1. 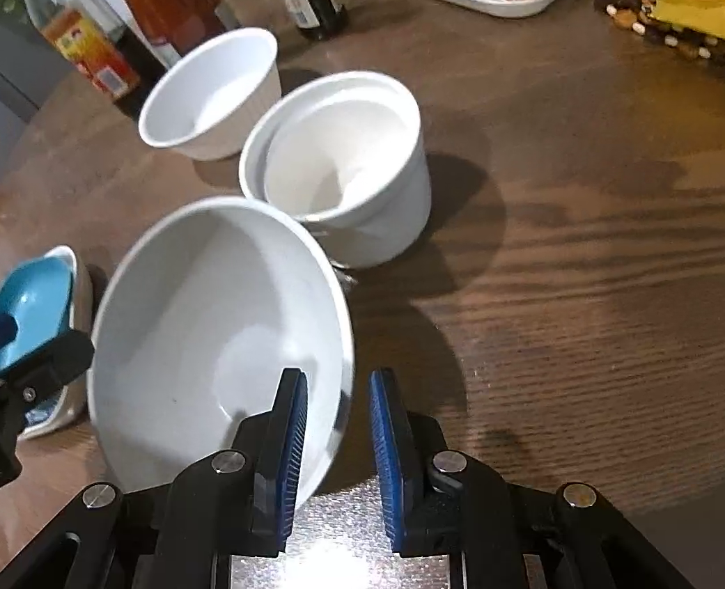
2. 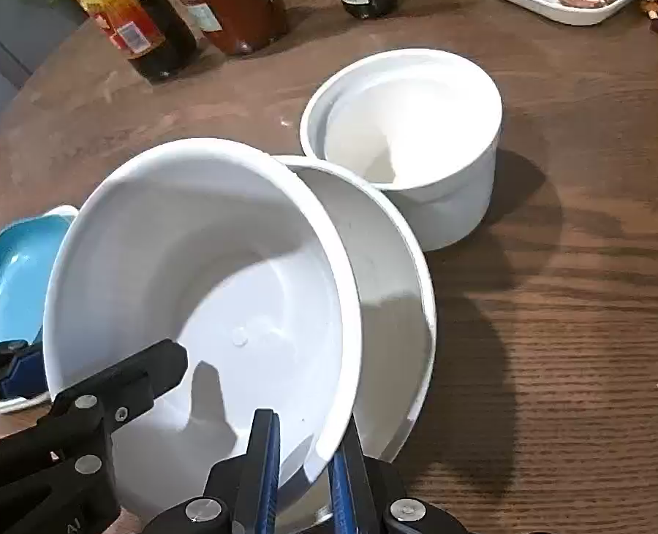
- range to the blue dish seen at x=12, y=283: 11.4 inches.
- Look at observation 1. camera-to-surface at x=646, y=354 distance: 6.2 inches.
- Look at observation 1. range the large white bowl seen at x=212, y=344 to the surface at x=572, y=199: 7.8 inches.
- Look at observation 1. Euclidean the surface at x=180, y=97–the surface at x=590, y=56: 12.0 inches.
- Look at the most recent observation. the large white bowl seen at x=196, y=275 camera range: 6.5 inches.
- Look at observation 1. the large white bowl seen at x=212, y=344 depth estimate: 8.3 inches.
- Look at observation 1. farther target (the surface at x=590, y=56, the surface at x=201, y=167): The surface at x=201, y=167.
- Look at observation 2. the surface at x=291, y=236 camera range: 5.7 inches.
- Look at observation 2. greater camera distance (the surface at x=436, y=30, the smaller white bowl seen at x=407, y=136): The surface at x=436, y=30.
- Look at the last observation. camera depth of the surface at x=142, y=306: 6.4 inches.
